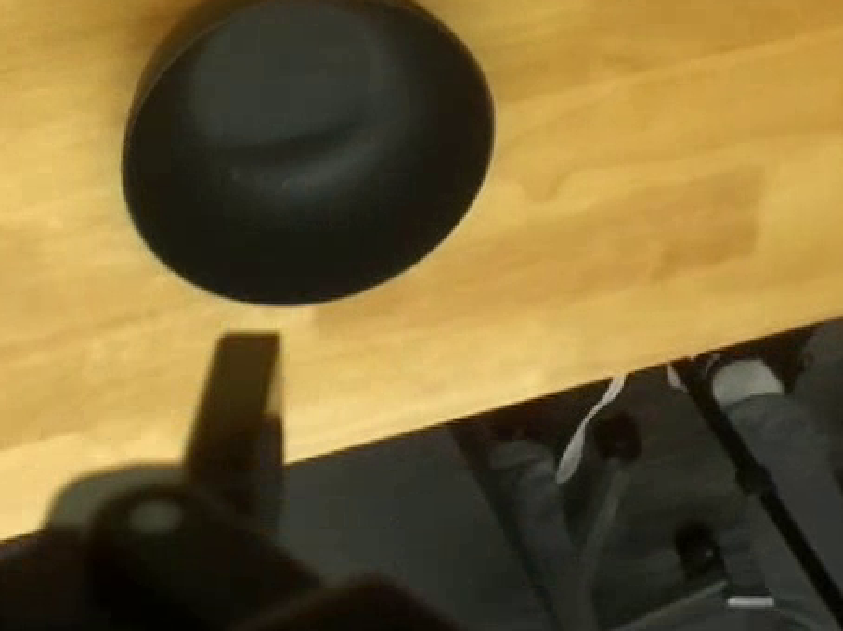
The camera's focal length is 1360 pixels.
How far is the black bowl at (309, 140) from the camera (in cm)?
63.5
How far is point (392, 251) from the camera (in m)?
0.666
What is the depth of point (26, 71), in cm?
62.1
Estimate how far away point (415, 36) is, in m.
0.618
